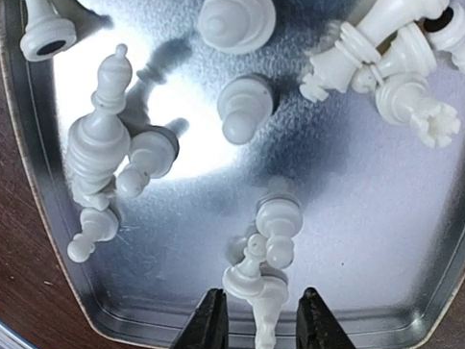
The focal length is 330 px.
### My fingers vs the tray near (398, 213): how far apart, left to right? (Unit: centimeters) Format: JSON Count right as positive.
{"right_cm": 5.0}

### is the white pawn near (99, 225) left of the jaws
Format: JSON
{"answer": true}

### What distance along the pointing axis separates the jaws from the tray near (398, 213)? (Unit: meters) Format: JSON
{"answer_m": 0.025}

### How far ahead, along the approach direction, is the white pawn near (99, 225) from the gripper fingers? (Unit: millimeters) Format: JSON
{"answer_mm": 21}

